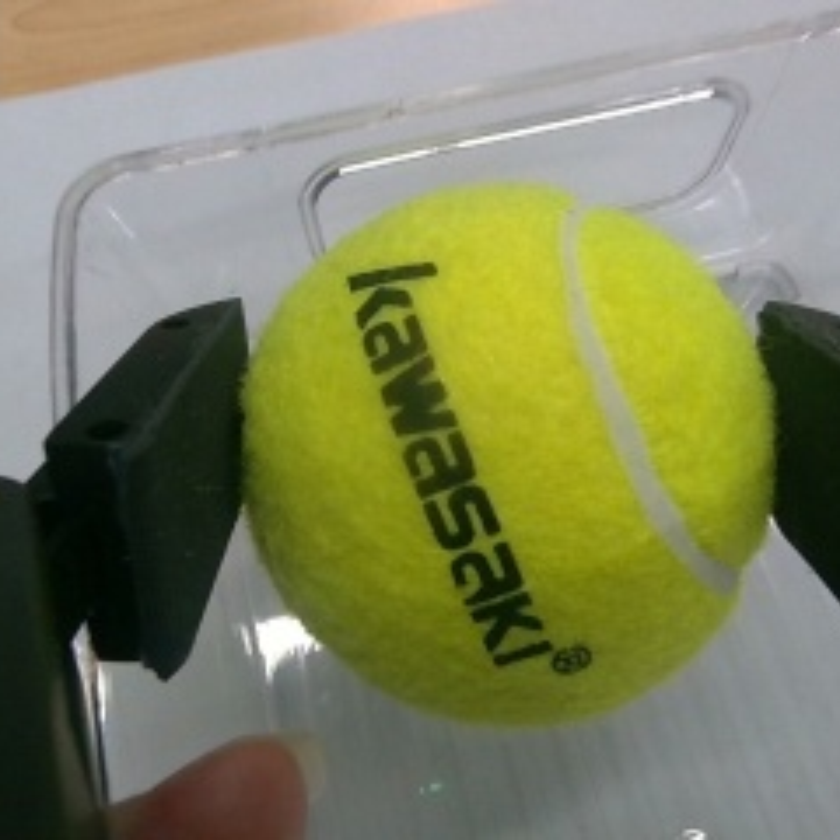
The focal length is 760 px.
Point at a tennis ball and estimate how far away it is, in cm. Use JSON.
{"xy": [505, 460], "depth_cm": 8.2}
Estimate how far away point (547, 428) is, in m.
0.082
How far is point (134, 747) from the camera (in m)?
0.155
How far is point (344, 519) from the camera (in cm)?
8.7
